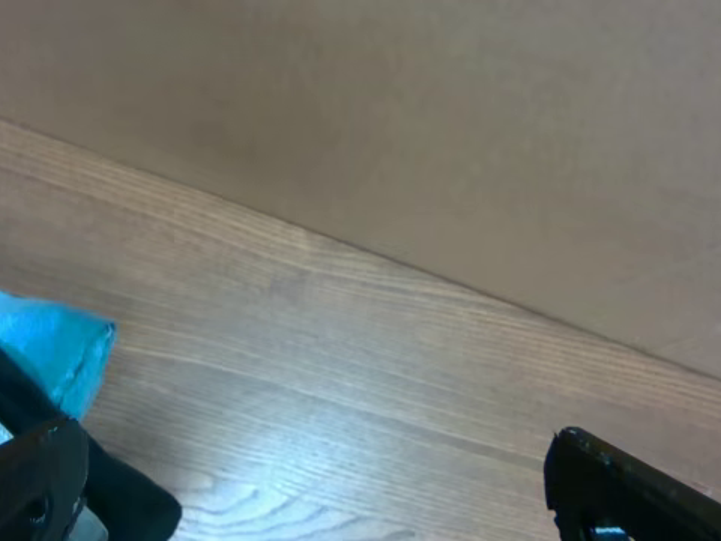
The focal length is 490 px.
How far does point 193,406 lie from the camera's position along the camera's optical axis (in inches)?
16.18

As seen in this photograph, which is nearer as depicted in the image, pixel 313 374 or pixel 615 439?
pixel 313 374

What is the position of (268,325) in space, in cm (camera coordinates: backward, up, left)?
(-46.4, -5.3, 9.0)

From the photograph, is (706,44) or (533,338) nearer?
(706,44)

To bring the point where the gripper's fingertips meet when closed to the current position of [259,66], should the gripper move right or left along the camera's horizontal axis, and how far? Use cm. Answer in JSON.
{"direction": "left", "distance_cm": 6.1}

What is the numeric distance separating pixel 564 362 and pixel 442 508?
0.750 ft

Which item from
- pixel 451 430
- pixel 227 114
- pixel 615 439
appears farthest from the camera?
pixel 615 439

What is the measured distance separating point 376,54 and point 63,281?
1.059ft

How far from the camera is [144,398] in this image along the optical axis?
398mm

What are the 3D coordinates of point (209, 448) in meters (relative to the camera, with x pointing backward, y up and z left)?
(-0.404, -0.151, 0.129)

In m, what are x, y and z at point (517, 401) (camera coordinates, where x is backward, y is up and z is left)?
(-0.537, -0.141, -0.167)

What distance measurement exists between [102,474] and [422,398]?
0.301 metres

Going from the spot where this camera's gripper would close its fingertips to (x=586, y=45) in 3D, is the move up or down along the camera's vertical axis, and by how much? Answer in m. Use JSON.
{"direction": "up", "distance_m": 0.160}

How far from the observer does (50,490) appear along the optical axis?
79 mm

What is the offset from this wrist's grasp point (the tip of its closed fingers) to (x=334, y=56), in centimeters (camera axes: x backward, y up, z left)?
(-21.8, 17.2, 0.9)

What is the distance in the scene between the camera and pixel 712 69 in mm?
286

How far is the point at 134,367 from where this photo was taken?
405 mm

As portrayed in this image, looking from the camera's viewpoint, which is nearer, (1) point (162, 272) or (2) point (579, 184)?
(2) point (579, 184)

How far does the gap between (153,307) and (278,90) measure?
22.3cm

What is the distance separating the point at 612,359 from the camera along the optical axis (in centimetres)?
61.0

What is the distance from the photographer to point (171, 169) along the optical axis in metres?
0.460

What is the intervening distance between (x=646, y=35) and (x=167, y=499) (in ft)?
1.369

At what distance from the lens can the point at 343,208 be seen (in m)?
0.468

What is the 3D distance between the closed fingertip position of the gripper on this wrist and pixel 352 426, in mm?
381

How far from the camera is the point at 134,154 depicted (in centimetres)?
45.1

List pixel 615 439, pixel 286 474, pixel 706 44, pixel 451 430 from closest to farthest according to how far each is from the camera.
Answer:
pixel 706 44 < pixel 286 474 < pixel 451 430 < pixel 615 439

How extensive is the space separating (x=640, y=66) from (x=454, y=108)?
0.108 meters
